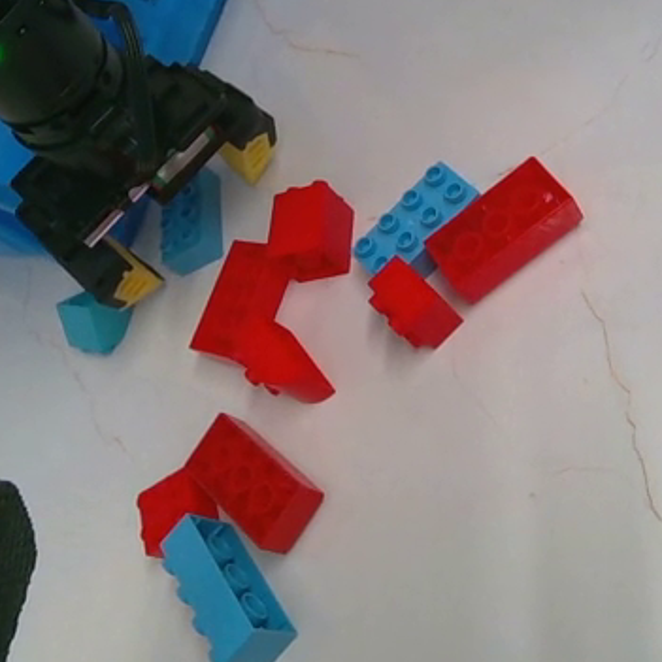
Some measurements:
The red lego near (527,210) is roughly 36 mm across.
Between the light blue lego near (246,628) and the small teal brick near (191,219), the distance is 235 mm.
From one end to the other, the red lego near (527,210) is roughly 64 mm.
